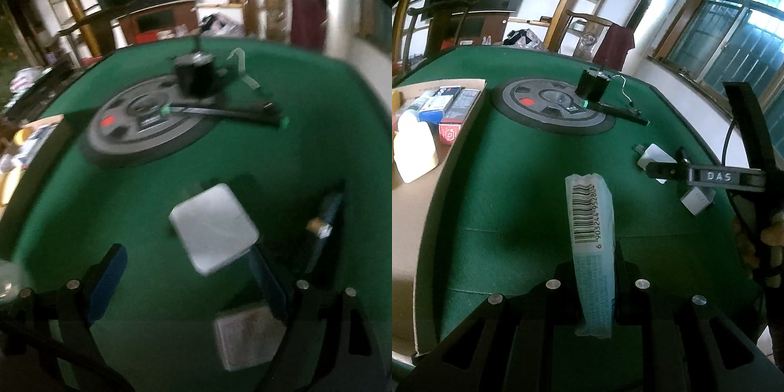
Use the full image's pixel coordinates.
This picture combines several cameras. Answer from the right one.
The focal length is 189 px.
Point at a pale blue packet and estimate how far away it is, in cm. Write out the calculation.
Pixel: (590, 214)
Edges: (572, 257), (614, 254)
Size in pixels = √((614 − 572)² + (257 − 254)²) = 42 px
Physical size ≈ 1.8 cm
Depth = focal length × physical size ÷ size in pixels = 189 × 1.8 ÷ 42 = 8.1 cm
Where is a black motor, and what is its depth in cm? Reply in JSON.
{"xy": [593, 83], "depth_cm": 30.2}
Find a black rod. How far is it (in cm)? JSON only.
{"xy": [619, 111], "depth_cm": 32.4}
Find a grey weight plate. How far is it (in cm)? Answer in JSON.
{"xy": [551, 106], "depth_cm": 26.8}
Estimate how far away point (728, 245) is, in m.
0.24
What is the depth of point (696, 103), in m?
1.15
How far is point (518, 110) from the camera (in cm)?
23.2
